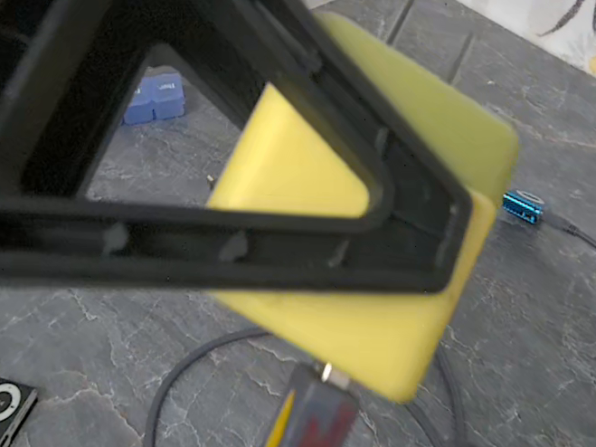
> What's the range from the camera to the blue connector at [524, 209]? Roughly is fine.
19 in
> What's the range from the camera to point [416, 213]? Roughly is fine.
3 in
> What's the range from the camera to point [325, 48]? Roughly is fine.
3 in
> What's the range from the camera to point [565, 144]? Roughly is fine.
22 in
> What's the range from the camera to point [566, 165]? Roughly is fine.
21 in
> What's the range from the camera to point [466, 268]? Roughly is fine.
3 in
